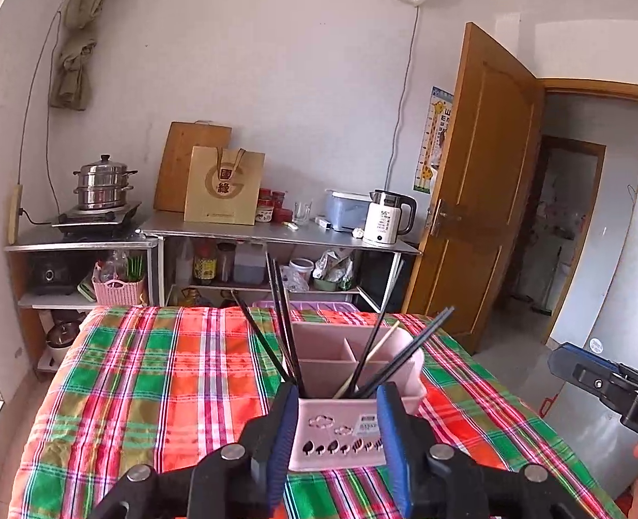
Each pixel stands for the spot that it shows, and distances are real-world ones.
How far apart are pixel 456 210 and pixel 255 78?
119.7 cm

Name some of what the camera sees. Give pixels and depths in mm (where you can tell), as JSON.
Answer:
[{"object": "pink divided holder", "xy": [344, 431], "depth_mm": 292}, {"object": "pale stick", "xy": [381, 343]}]

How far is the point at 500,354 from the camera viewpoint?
214.0 centimetres

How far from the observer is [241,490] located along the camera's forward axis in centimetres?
6.2

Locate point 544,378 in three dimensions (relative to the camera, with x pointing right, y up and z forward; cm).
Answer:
(173.4, -85.1, 186.1)

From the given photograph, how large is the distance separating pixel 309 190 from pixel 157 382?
139.5 centimetres

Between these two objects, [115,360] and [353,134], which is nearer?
[115,360]

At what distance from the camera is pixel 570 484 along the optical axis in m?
0.26

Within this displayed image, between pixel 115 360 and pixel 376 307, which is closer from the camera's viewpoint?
pixel 115 360

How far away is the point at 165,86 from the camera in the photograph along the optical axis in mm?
1274

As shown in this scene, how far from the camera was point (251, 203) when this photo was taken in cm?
134.2

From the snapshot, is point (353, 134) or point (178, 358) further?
point (353, 134)

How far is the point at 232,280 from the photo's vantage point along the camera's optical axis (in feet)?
5.09

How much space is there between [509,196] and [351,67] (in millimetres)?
1144

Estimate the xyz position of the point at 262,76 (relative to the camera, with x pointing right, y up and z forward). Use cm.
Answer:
(-29.3, 94.0, 140.9)

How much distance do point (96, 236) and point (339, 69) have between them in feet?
4.59

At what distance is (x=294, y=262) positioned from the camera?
5.510 ft

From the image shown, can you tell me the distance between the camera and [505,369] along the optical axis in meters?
1.93
